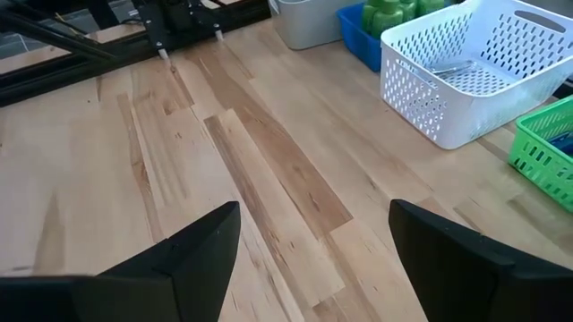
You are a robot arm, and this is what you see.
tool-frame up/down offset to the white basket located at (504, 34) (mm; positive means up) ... 79
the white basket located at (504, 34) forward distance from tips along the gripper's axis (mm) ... 324
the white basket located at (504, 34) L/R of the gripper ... right
